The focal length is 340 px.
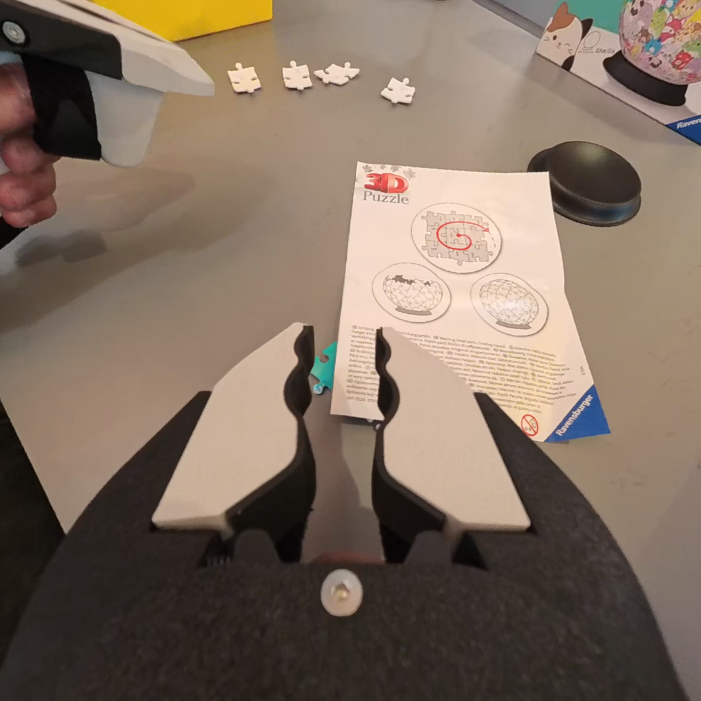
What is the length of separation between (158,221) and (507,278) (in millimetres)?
241

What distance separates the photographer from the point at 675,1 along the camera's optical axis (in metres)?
0.29

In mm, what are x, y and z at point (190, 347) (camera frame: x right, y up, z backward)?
(-92, 1, -193)

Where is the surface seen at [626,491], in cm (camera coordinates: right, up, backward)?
(14.4, -7.4, -17.8)

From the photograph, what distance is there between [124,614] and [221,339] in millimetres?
163

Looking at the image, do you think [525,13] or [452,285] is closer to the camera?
[452,285]

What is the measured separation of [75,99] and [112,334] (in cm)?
11.1

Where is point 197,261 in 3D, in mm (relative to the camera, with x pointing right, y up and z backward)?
(-99, 57, -219)

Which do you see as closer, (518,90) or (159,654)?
(159,654)

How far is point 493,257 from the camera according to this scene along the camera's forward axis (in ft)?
0.79

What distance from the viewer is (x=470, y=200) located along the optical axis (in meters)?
0.26

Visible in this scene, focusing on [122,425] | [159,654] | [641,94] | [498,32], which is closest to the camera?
[159,654]

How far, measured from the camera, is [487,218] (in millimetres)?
257

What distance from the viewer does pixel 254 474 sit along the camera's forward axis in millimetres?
69

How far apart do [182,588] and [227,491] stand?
1.9cm

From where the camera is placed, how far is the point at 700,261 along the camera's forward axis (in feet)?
0.84

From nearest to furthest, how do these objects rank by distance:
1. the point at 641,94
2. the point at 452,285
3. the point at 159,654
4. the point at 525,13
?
the point at 159,654, the point at 452,285, the point at 641,94, the point at 525,13

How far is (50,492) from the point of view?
155 mm

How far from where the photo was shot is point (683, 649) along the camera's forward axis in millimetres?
149

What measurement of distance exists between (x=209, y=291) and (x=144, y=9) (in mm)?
286

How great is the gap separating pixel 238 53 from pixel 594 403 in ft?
1.37

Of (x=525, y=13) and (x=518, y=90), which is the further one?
(x=525, y=13)

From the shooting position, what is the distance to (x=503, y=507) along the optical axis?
65 millimetres
